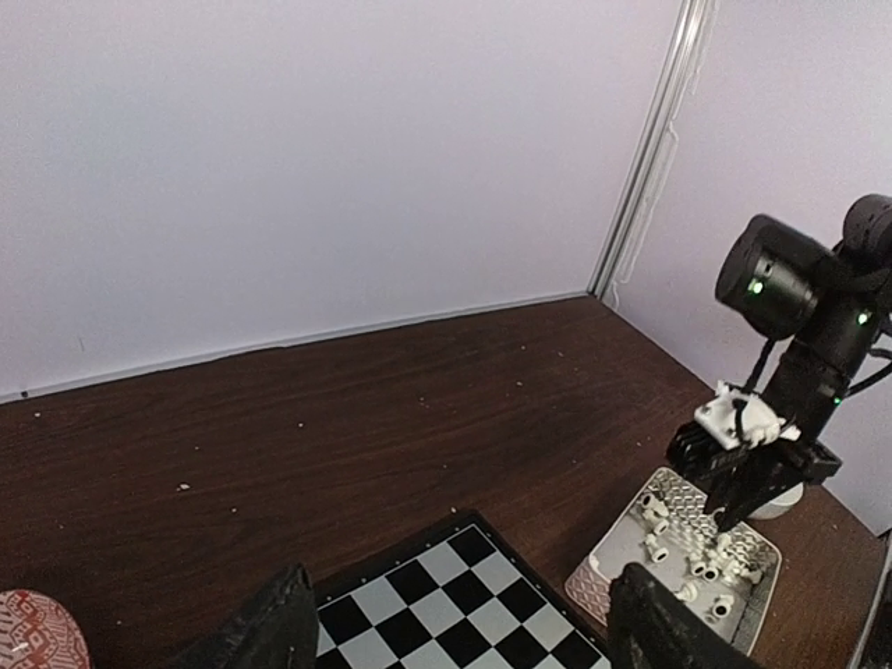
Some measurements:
- Sideways distance, fingertips to the black-and-pale checked board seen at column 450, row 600?
- left by 0.3 in
- Question for the scene: gripper goes 10 in ahead in its facing direction — is the black-and-pale checked board still beyond it?
- no
- In the wrist cam view, is the black-and-pale checked board up or down from where the gripper points, and by how much?
- down by 8.8 in
